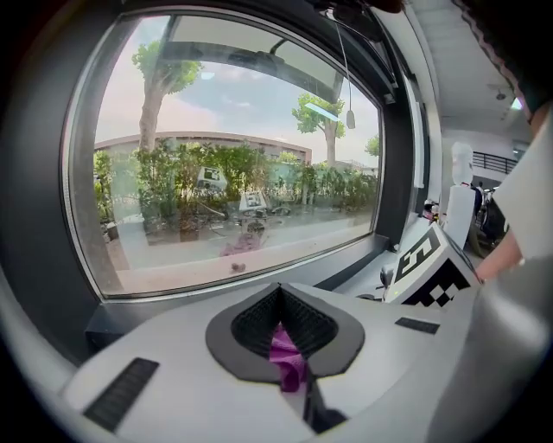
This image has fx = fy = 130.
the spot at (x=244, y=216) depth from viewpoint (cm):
23.4
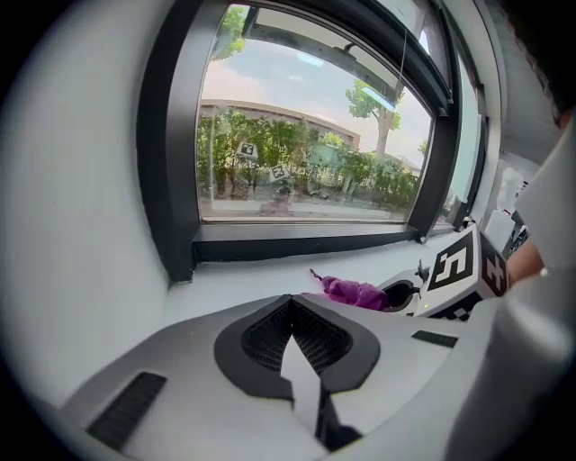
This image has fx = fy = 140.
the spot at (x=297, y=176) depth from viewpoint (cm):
33.6
